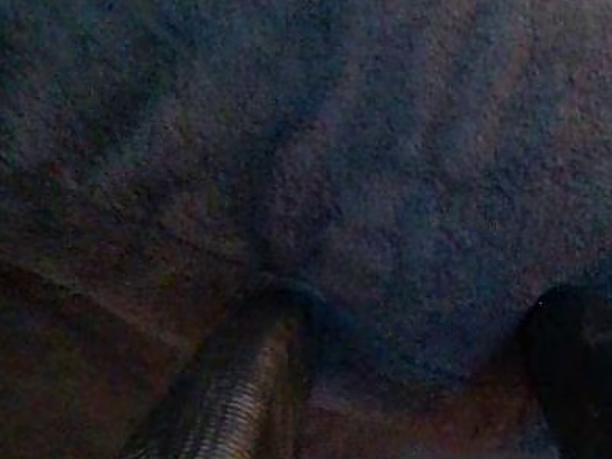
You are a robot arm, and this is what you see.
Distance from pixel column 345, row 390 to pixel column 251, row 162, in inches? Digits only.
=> 1.9
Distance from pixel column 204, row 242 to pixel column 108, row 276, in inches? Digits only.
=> 0.8
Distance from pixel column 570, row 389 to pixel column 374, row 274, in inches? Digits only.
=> 1.3
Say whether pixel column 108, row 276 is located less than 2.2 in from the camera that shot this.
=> No.
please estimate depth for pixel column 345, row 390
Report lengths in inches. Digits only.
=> 4.5
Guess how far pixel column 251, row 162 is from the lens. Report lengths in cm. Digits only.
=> 9.1
